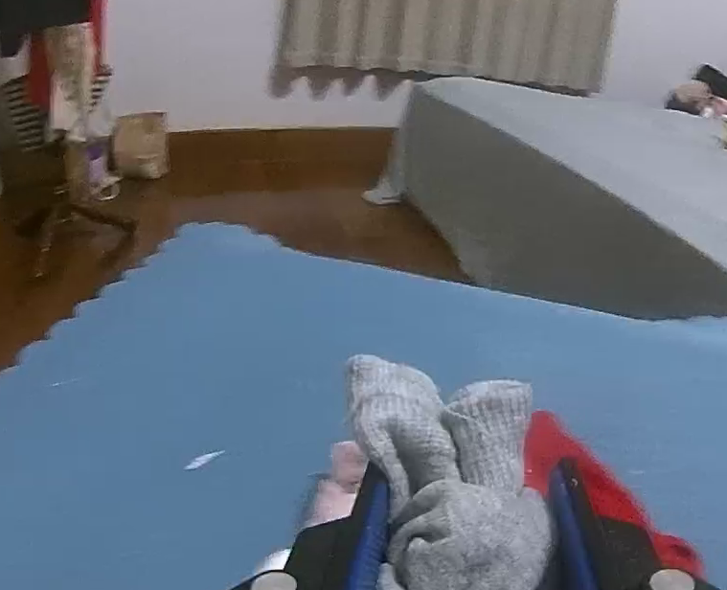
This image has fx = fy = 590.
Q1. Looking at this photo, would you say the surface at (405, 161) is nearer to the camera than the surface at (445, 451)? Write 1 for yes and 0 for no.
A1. 0

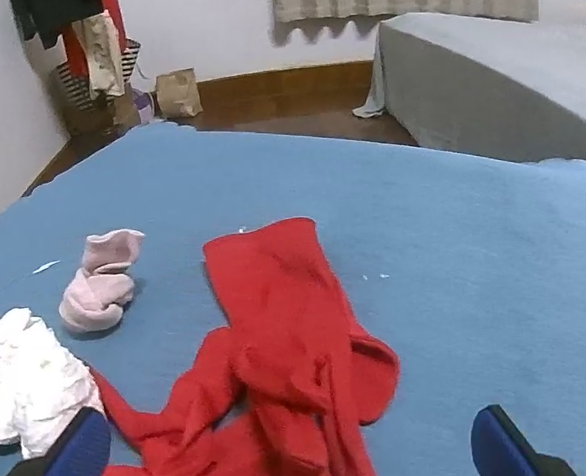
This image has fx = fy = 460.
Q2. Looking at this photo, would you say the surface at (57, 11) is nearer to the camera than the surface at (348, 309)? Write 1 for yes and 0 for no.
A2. 0

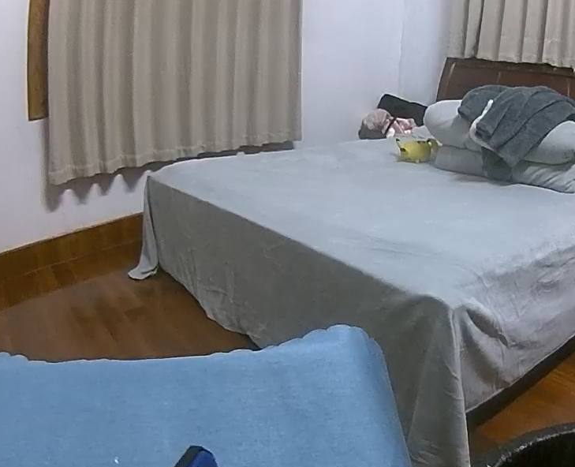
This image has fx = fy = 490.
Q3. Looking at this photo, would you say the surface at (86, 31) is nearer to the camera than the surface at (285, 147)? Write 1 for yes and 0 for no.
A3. 1

